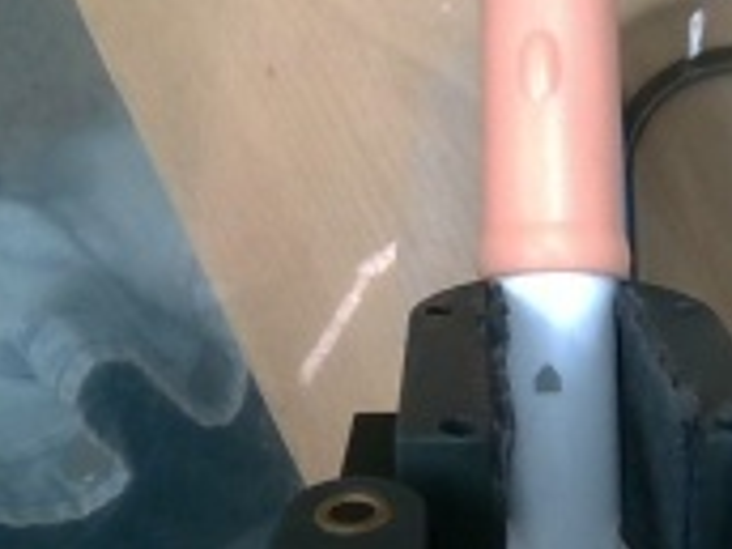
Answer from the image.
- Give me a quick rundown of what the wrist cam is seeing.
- A dark gripper is holding a white and peach-orange cylindrical object upright in the frame, over a tan wood-look surface. On the left there's a dark blue-grey area with a lighter, fabric-like shape on it. A dark cable-like curve and a couple of bright light streaks are also visible.
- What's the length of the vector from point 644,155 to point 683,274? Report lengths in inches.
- about 0.8 inches
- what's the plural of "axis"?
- Axes
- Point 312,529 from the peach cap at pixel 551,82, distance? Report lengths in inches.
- about 2.3 inches
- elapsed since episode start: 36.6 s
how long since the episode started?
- 36.6 s
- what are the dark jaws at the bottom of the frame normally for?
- Gripping and holding objects
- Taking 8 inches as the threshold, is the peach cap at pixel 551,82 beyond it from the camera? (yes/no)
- no
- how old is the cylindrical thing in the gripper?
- I can't tell its age from a photo.
